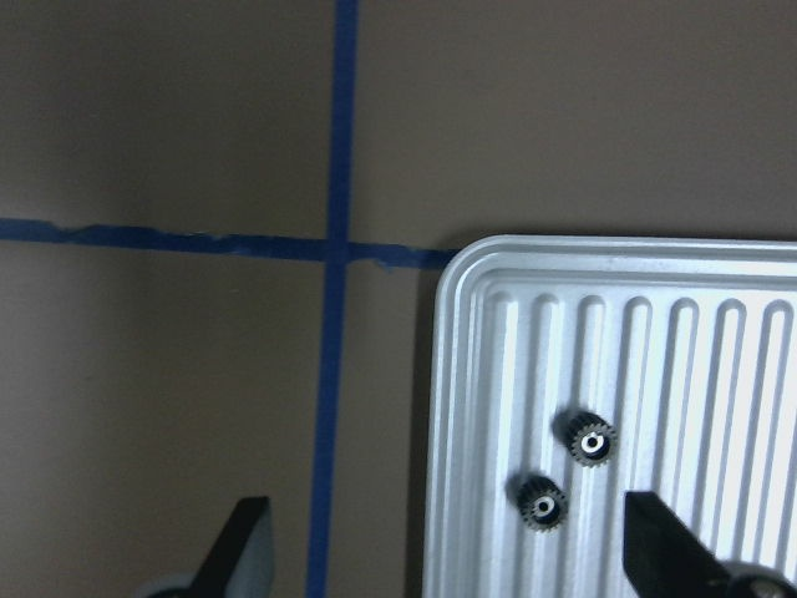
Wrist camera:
For the small dark bearing gear near (x=541, y=501), the width is 2 cm.
Measured in 3D, the distance from the ridged silver tray near (x=665, y=336) to the small dark bearing gear near (x=541, y=501) is 9 cm.
